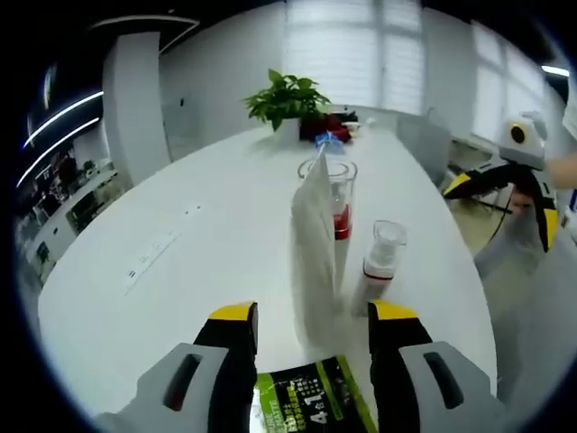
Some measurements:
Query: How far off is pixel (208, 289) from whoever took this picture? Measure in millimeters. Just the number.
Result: 229
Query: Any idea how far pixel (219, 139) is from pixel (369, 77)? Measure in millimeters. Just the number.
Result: 2100
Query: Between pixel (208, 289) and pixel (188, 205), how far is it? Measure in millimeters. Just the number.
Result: 282
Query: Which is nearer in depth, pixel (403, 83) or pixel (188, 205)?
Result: pixel (188, 205)
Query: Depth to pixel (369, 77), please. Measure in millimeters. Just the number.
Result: 1549
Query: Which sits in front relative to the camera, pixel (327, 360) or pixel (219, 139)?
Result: pixel (327, 360)
